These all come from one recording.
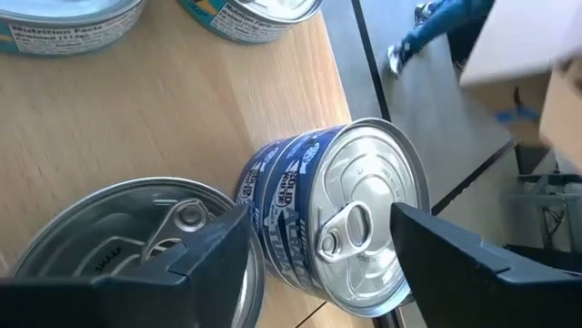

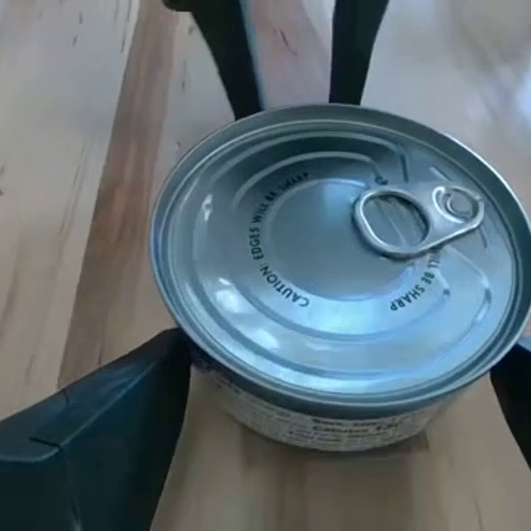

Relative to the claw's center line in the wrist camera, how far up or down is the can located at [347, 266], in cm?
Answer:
up: 2.2
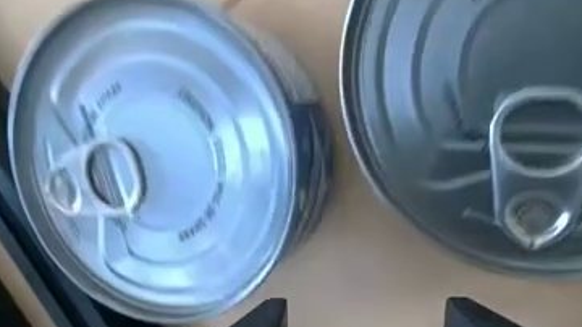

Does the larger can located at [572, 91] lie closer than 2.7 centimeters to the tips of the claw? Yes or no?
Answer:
No.
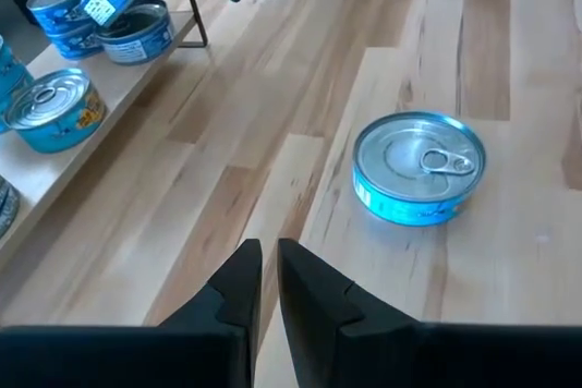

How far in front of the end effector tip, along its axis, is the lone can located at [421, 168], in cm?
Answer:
13.8
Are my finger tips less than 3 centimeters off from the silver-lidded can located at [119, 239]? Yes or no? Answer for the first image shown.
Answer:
No.
